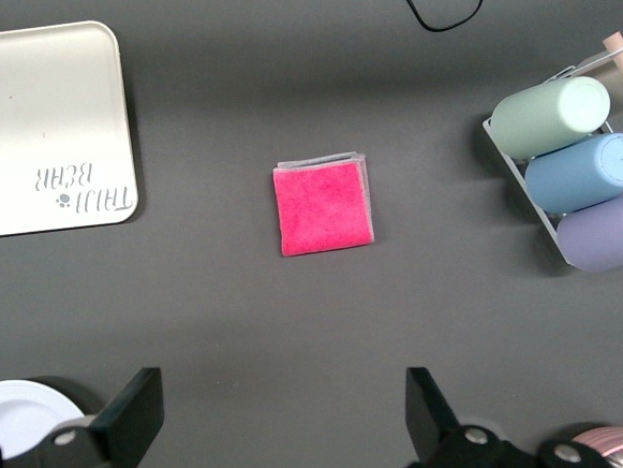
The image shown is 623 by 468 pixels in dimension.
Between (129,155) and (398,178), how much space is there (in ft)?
1.19

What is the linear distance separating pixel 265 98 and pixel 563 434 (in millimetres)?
606

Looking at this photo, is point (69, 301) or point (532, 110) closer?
point (532, 110)

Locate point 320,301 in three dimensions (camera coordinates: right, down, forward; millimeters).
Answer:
(11, 91, 563)

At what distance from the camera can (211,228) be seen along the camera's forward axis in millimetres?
560

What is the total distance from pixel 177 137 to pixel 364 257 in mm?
298

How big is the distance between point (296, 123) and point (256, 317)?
0.871 ft

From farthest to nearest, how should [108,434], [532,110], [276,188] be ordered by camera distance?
[276,188]
[532,110]
[108,434]

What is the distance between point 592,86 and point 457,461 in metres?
0.41

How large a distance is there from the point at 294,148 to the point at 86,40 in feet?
1.04

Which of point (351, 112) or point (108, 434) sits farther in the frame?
point (351, 112)

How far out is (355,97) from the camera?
0.55 meters

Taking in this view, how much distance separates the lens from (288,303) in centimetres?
56.4

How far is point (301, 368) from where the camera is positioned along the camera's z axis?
56.7cm

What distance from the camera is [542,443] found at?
0.56 m

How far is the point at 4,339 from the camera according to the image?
0.57 metres

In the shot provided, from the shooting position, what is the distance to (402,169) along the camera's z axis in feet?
1.81

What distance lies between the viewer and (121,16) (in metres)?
0.55

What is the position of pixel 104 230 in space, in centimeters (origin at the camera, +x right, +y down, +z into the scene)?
(-28.5, -0.5, 56.3)

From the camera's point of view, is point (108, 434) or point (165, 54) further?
point (165, 54)

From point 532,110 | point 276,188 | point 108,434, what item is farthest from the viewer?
point 276,188

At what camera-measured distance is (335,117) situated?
0.55m

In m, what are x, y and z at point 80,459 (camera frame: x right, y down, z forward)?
(-0.056, 0.055, 0.098)
